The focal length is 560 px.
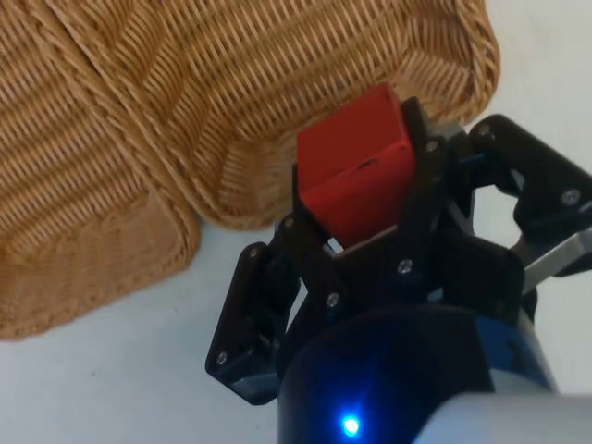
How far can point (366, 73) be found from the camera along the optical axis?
0.36 meters

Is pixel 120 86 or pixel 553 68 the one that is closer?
pixel 120 86

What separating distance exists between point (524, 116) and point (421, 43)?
91mm

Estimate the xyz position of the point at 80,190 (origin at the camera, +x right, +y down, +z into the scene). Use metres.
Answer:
(-0.158, -0.031, 0.411)

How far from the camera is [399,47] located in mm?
353

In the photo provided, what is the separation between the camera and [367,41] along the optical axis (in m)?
0.35

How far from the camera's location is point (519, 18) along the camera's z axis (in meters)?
0.34

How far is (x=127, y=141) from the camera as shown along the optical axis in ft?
1.09

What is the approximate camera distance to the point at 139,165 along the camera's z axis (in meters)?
0.34

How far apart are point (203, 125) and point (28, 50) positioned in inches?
4.58

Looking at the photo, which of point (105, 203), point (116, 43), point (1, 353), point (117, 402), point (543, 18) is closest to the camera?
point (116, 43)

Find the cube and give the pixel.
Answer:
[356, 172]

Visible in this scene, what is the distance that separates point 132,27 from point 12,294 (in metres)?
0.23

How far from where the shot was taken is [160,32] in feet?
1.12

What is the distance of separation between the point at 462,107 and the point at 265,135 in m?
0.13

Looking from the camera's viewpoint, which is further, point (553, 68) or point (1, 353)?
point (1, 353)

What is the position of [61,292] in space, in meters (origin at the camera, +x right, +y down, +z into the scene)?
(-0.169, 0.043, 0.406)

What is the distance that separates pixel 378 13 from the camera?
13.44 inches
